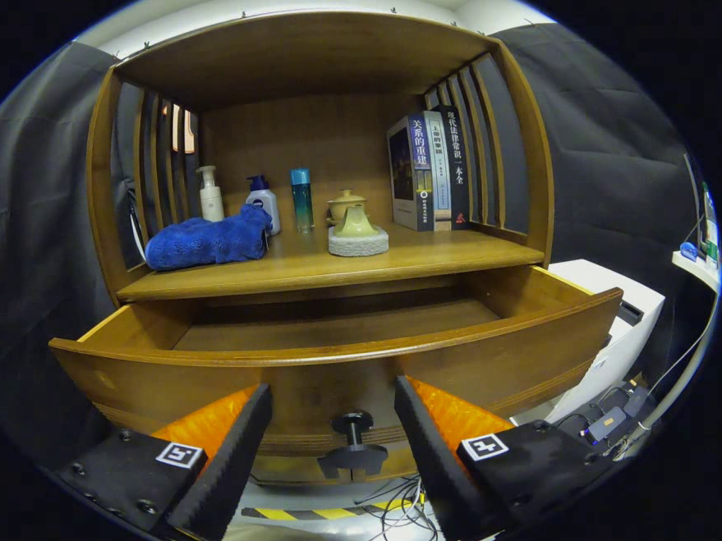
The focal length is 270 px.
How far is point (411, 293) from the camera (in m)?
0.477
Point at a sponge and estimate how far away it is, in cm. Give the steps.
Pixel: (353, 245)
Endpoints: (329, 242), (388, 240)
Size in pixels = √((388 - 329)² + (242 - 240)²) = 59 px
True size ≈ 7.3 cm
Distance from the camera = focal length · true size / size in pixels = 270 · 7.3 / 59 = 33.4 cm
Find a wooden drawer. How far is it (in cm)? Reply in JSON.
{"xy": [492, 332], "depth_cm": 13.4}
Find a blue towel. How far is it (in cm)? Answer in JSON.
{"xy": [196, 242], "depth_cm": 30.6}
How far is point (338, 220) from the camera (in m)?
0.536
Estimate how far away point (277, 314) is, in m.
0.445
